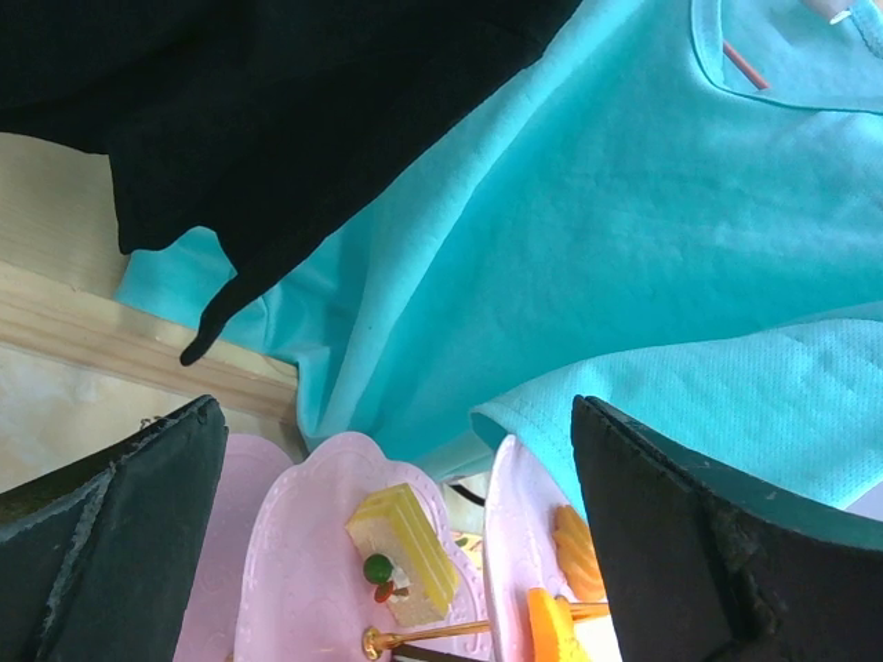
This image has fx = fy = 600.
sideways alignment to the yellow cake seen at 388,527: left by 4 mm
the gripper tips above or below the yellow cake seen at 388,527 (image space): above
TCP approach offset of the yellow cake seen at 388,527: 41 mm
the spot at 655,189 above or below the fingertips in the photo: above
